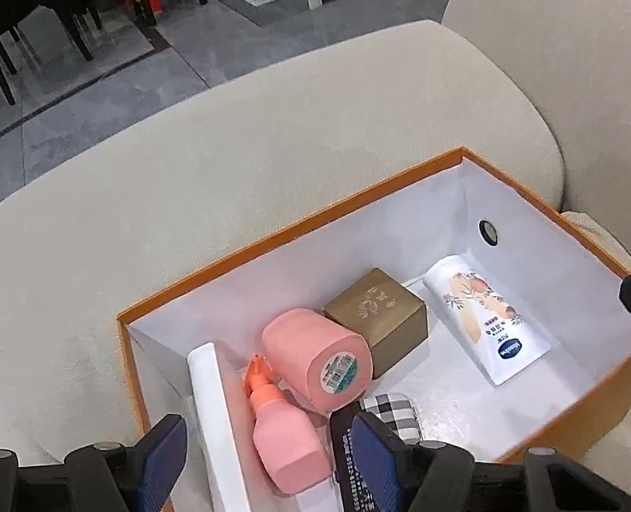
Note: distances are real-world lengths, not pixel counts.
How far do you reckon the spot at pixel (57, 99) is from the spot at pixel (554, 24)?
Answer: The vector from the spot at pixel (57, 99) to the spot at pixel (554, 24) has a length of 1.77 m.
Compute the depth of the spot at pixel (222, 80) in camera coordinates.
Answer: The depth at the spot at pixel (222, 80) is 1.49 m.
what is distance of the spot at pixel (522, 19) to the camera
Answer: Relative to the camera, the spot at pixel (522, 19) sits at a depth of 0.46 m.
What is the depth value of the spot at pixel (554, 24)?
Answer: The estimated depth of the spot at pixel (554, 24) from the camera is 0.43 m.
